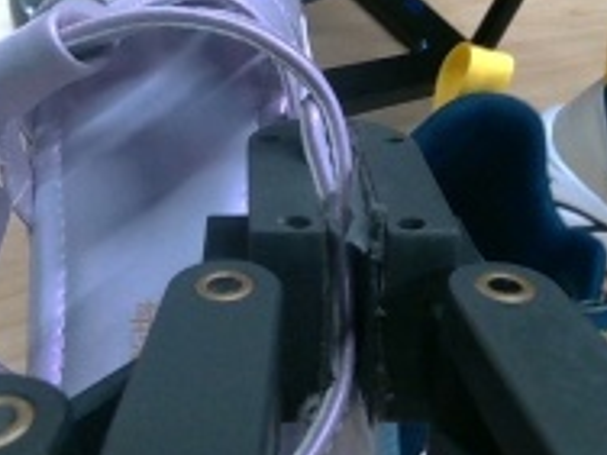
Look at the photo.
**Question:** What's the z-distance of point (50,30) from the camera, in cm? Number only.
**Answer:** 10.1

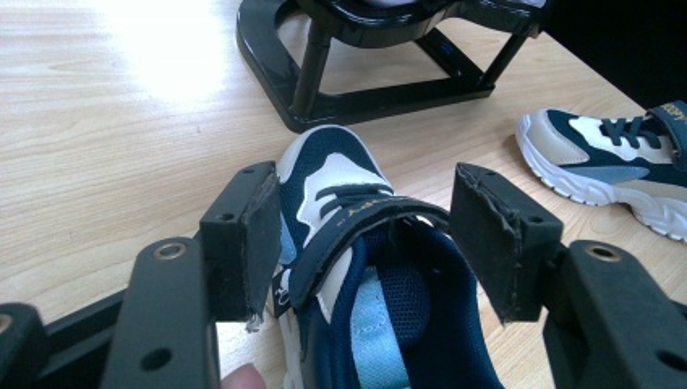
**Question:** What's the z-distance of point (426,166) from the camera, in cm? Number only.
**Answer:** 31.2

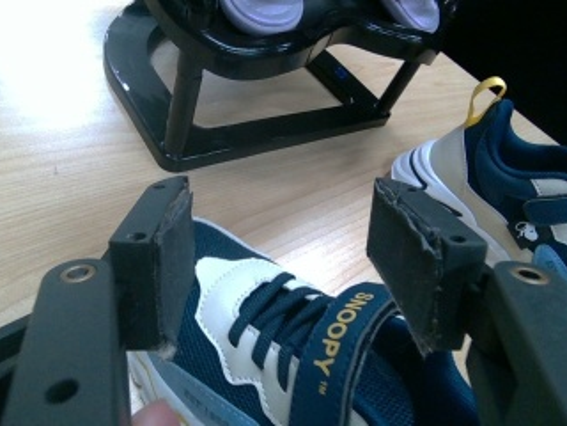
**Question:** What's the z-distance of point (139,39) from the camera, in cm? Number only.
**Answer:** 34.8

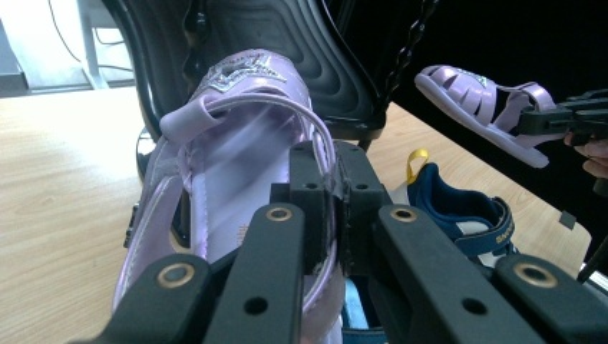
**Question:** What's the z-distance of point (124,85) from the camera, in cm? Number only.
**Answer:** 158.9

